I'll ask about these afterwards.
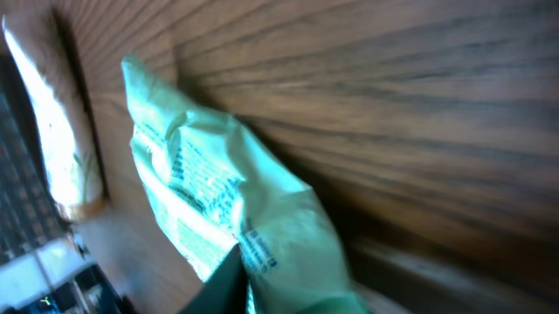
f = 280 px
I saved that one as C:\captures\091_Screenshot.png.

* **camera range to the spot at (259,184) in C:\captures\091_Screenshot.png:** 0.09 m
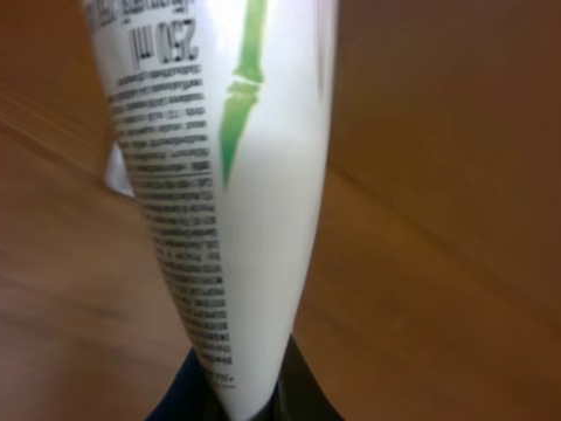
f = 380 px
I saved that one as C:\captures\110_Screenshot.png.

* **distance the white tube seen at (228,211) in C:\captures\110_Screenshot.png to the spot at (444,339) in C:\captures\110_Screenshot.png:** 0.48 m
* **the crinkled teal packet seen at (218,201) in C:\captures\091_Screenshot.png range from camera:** 0.09 m
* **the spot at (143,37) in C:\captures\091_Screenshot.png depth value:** 0.15 m
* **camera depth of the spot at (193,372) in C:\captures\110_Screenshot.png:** 0.07 m
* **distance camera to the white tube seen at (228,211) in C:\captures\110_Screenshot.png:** 0.06 m
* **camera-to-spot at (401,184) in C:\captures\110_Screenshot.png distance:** 0.45 m
